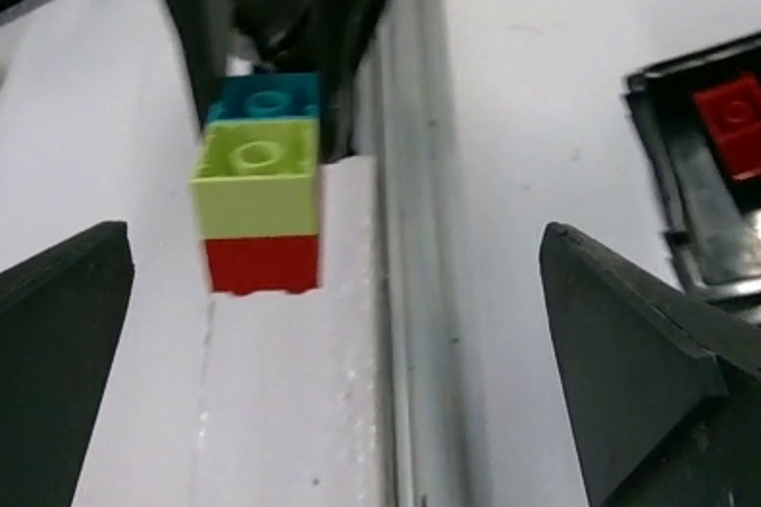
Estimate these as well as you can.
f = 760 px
If I poke the right side of the red lego seen at (738, 116), as seen in the image, does it move closer to the lime green brick seen at (255, 184)?
yes

To crop this photo so the red lego seen at (738, 116) is cut out but the lime green brick seen at (255, 184) stays in, which side should be trimmed: left or right?
right

